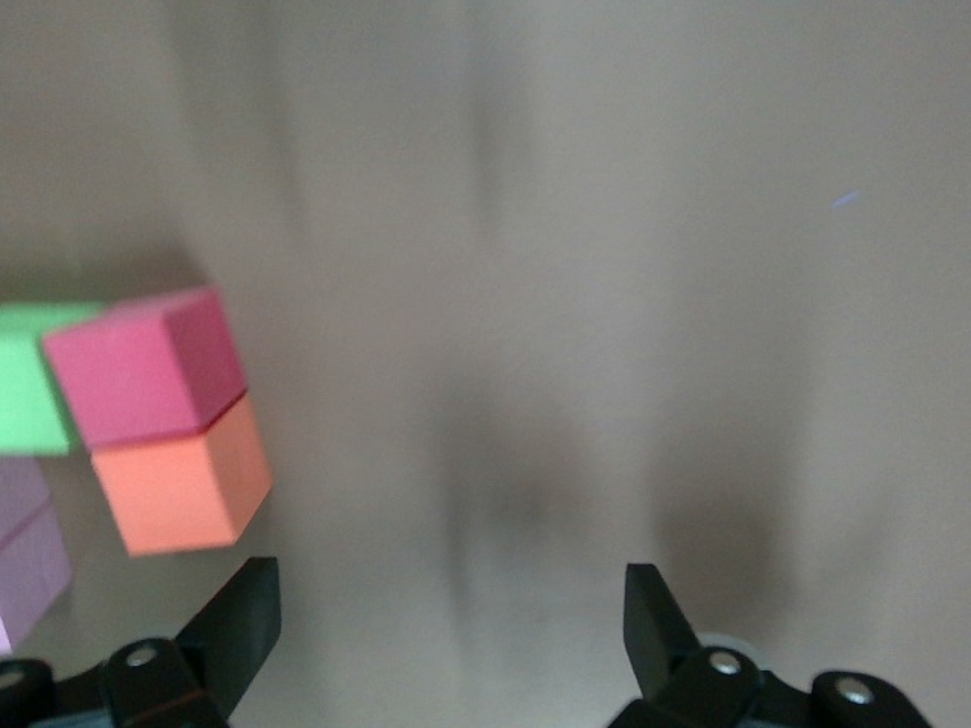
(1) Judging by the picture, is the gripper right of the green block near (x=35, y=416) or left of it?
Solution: right
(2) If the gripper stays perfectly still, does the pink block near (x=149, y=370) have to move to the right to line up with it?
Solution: yes
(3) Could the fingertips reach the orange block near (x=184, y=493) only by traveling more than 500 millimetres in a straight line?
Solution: no
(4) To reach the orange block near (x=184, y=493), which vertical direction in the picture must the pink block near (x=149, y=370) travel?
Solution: down
